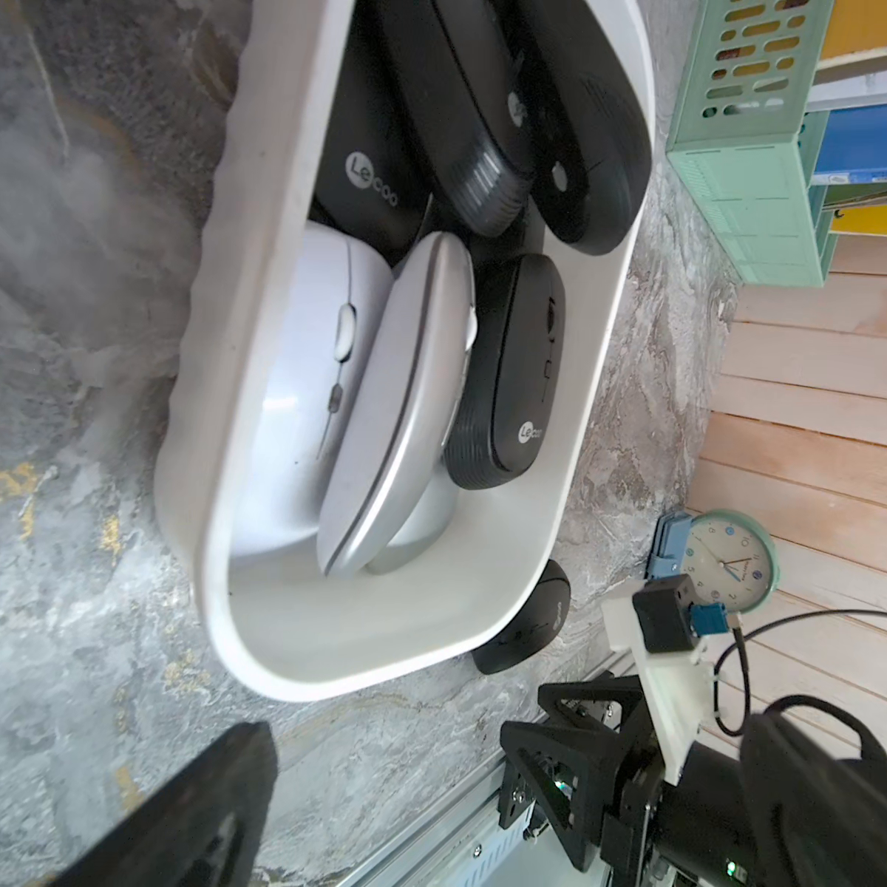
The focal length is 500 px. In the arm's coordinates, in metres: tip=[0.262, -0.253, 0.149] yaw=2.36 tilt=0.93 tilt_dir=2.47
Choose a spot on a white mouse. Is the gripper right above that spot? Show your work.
White mouse: pixel (344, 275)
Where the gripper would land: (194, 523)
Gap right in the image ≈ 0.035 m
Gap up in the image ≈ 0.074 m
Image right, in the arm's axes = (cos(yaw), sin(yaw)) = (cos(2.36), sin(2.36)) = (-0.710, 0.704)
Image up, in the arm's axes = (-sin(yaw), cos(yaw)) = (-0.704, -0.710)
Move = gap right × image right + gap up × image up = 0.035 × (-0.710, 0.704) + 0.074 × (-0.704, -0.710) = (-0.077, -0.028) m
Target = tip + move = (0.262, -0.253) + (-0.077, -0.028) = (0.185, -0.281) m
Length of the move = √((-0.077)² + (-0.028)²) = 0.082 m
Lined up (within 0.02 m)? 0.082 ≥ 0.02, so no
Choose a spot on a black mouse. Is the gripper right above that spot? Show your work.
Black mouse: pixel (537, 623)
Where the gripper would land: (194, 523)
Gap right in the image ≈ 0.169 m
Gap up in the image ≈ -0.138 m
Image right, in the arm's axes = (cos(yaw), sin(yaw)) = (cos(2.36), sin(2.36)) = (-0.710, 0.704)
Image up, in the arm's axes = (-sin(yaw), cos(yaw)) = (-0.704, -0.710)
Move = gap right × image right + gap up × image up = 0.169 × (-0.710, 0.704) + (-0.138) × (-0.704, -0.710) = (-0.023, 0.217) m
Target = tip + move = (0.262, -0.253) + (-0.023, 0.217) = (0.239, -0.036) m
Length of the move = √((-0.023)² + 0.217²) = 0.218 m
Lined up (within 0.02 m)? 0.218 ≥ 0.02, so no
